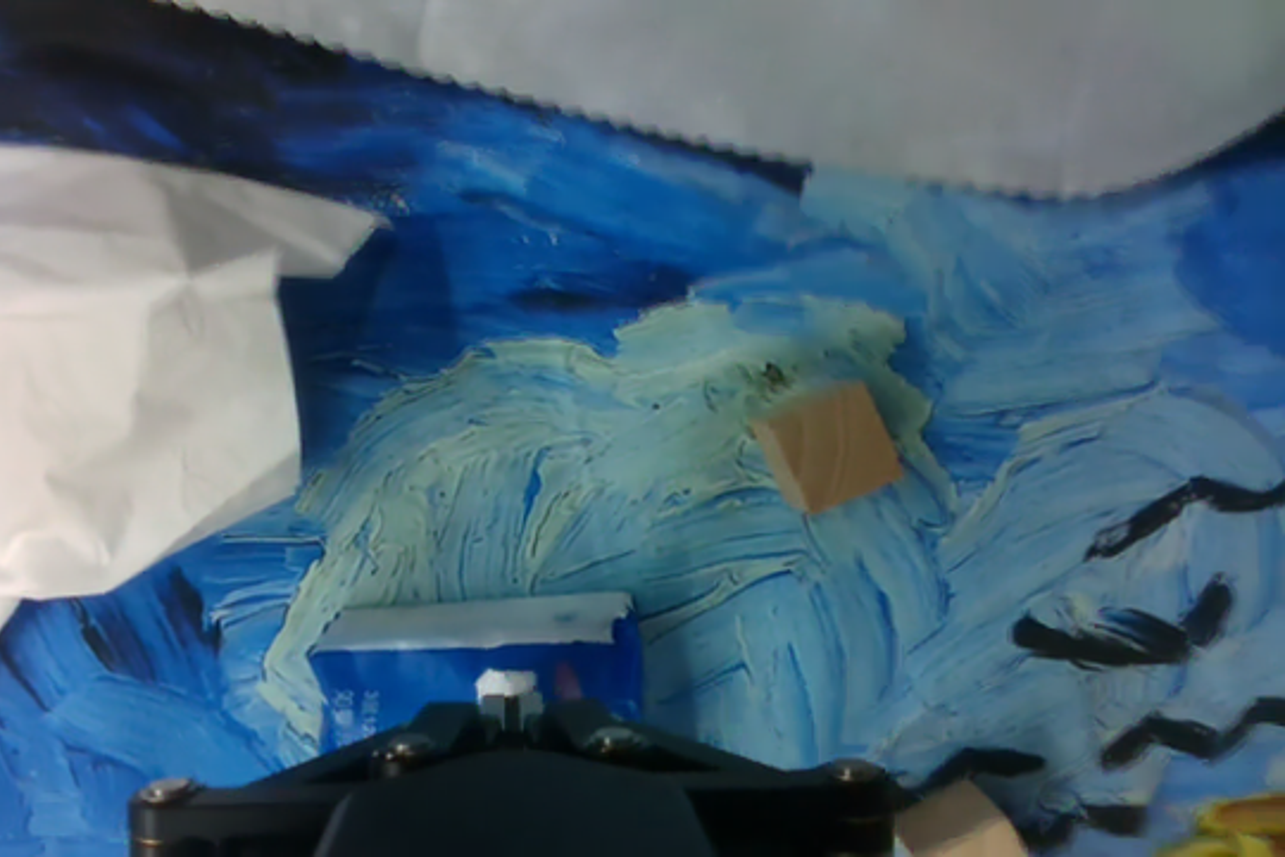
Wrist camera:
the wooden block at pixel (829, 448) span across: 0.032 metres
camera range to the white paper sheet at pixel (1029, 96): 0.318 metres
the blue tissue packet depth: 0.289 metres
